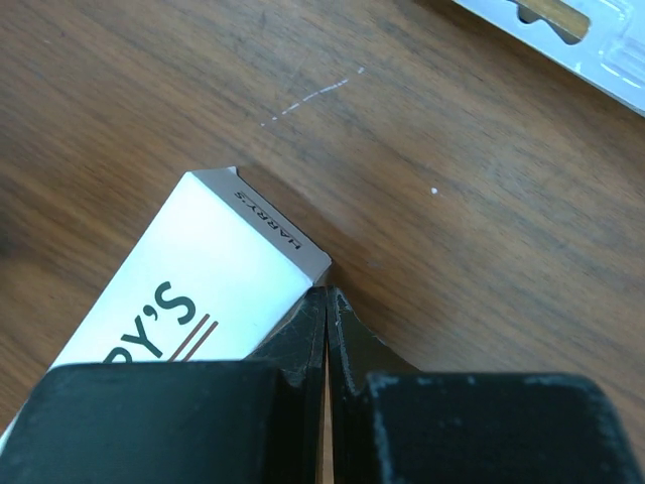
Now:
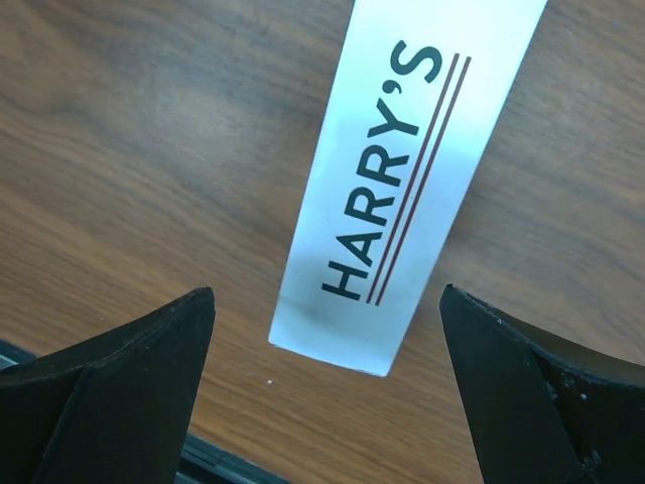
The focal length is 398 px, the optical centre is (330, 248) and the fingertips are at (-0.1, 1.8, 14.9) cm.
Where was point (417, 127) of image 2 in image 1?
[161, 352]
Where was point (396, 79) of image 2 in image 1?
[155, 308]
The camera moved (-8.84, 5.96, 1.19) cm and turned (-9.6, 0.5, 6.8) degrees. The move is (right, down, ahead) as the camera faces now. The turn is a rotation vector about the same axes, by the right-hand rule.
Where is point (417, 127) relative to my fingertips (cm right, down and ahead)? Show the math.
In image 1: (161, 352)
Lens distortion: small
Without the rotation = (161, 352) rotated by (9.6, -0.5, -6.8) degrees = (172, 302)
Shift in x = 172 - 417 = -245 px
Pixels from centre = 172 - 330 = -158 px
Depth = (focal length * move right - pixels from centre * move ahead) / shift = (398 * (-8.84) - (-158) * 1.19) / (-245) = (-3518.32 - (-188.02)) / (-245) = -3330.3 / (-245) = 13.6 cm
Right of the camera = (x - centre x) * depth / focal length = (417 - 330) * 13.6 / 398 = 3.0 cm
Down from the camera = (y - centre y) * depth / focal length = (127 - 248) * 13.6 / 398 = -4.1 cm
Offset = (right, down, depth) - fingertips = (3.0, -4.1, 13.6) - (-0.1, 1.8, 14.9) = (3.1, -5.9, -1.3) cm
Between the fingers? no
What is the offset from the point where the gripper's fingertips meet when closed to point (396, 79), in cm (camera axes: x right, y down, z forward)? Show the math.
In image 1: (155, 308)
Lens distortion: small
Without the rotation = (155, 308) rotated by (9.6, -0.5, -6.8) degrees = (158, 261)
Shift in x = 158 - 396 = -238 px
Pixels from centre = 158 - 330 = -172 px
Depth = (focal length * move right - pixels from centre * move ahead) / shift = (398 * (-8.84) - (-172) * 1.19) / (-238) = (-3518.32 - (-204.68)) / (-238) = -3313.64 / (-238) = 13.9 cm
Right of the camera = (x - centre x) * depth / focal length = (396 - 330) * 13.9 / 398 = 2.3 cm
Down from the camera = (y - centre y) * depth / focal length = (79 - 248) * 13.9 / 398 = -5.9 cm
Offset = (right, down, depth) - fingertips = (2.3, -5.9, 13.9) - (-0.1, 1.8, 14.9) = (2.4, -7.7, -1.0) cm
Between the fingers? no
